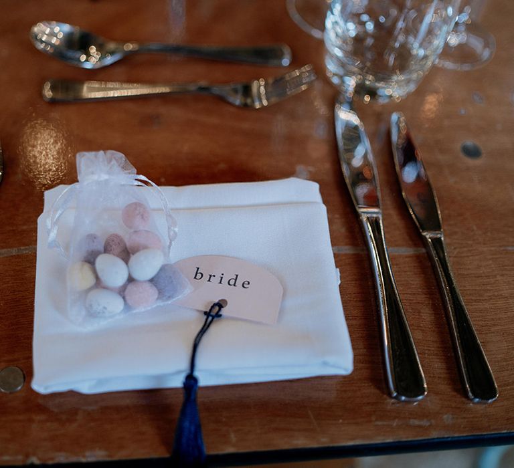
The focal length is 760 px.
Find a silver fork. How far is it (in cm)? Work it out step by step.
Pixel: (223, 91)
Edge pixels: (43, 91), (314, 79)
Apparent span = sqrt((314 - 43)**2 + (91 - 79)**2) = 271 px
True span ~ 21.0 cm
Depth = focal length * true span / apparent span = 760 * 21.0 / 271 = 58.9 cm
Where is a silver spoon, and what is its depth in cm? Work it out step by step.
Pixel: (114, 51)
Edge pixels: (32, 41), (289, 57)
Apparent span = sqrt((289 - 32)**2 + (57 - 41)**2) = 257 px
True span ~ 20.7 cm
Depth = focal length * true span / apparent span = 760 * 20.7 / 257 = 61.2 cm
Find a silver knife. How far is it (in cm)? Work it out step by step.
Pixel: (385, 282)
Edge pixels: (345, 103), (411, 400)
Apparent span = sqrt((411 - 345)**2 + (400 - 103)**2) = 304 px
True span ~ 20.1 cm
Depth = focal length * true span / apparent span = 760 * 20.1 / 304 = 50.3 cm
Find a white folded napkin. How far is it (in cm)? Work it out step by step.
Pixel: (173, 328)
Edge pixels: (34, 352), (331, 261)
Apparent span = sqrt((331 - 34)**2 + (352 - 261)**2) = 311 px
True span ~ 18.1 cm
Depth = focal length * true span / apparent span = 760 * 18.1 / 311 = 44.2 cm
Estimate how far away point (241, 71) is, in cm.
61.2
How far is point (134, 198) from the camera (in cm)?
46.1
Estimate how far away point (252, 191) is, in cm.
50.0
